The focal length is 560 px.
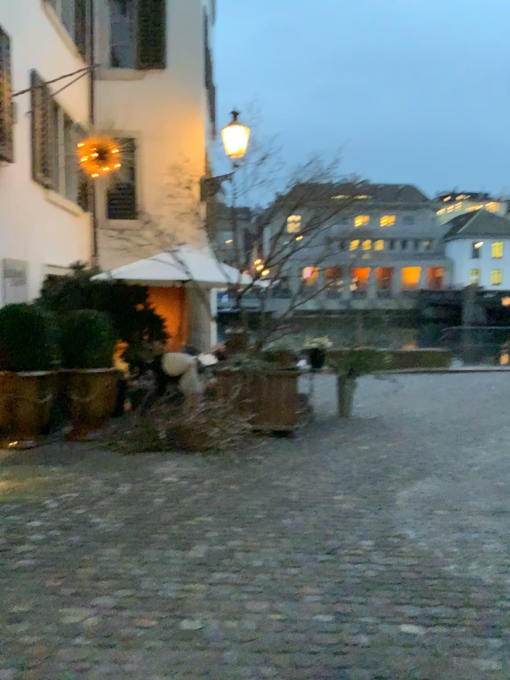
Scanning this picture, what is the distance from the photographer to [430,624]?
8.06 ft

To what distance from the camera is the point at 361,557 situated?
3.13 metres

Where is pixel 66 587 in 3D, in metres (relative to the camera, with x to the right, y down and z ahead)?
(-0.88, 1.19, 2.65)

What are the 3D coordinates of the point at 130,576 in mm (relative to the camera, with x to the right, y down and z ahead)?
(-614, 1210, 2799)

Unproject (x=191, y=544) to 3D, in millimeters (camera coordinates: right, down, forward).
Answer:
(-359, 1216, 3234)

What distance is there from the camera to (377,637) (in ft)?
7.63

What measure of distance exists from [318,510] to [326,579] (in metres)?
1.06

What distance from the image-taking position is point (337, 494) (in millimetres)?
4277

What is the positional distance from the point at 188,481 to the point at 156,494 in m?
0.42

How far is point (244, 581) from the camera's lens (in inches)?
110

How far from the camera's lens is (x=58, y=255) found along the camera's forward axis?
111 inches

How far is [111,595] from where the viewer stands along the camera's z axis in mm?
2598

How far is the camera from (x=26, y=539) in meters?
3.19

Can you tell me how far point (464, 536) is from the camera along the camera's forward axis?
3480mm
